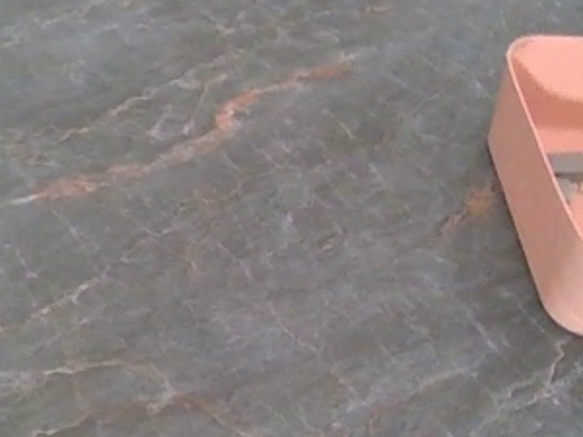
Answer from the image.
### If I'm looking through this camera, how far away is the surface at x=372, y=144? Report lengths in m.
0.339 m

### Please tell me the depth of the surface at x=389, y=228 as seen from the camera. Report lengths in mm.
305 mm

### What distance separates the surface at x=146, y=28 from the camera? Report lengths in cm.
37.7 cm

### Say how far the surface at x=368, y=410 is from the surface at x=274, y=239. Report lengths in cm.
7.9 cm

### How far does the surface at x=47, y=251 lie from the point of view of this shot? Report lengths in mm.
273 mm

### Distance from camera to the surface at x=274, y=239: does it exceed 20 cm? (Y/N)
Y

